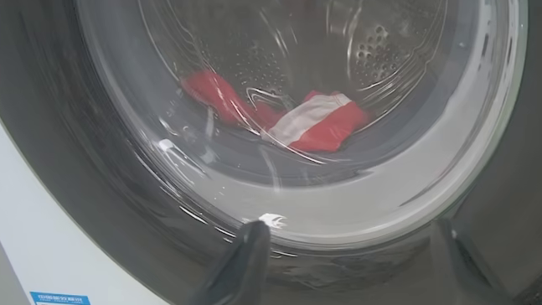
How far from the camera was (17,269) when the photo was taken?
0.484 m

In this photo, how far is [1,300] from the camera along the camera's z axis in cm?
60.4

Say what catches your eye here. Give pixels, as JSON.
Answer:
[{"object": "door", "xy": [334, 83]}]

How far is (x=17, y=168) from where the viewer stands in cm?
42.1

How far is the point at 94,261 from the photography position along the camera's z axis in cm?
46.9
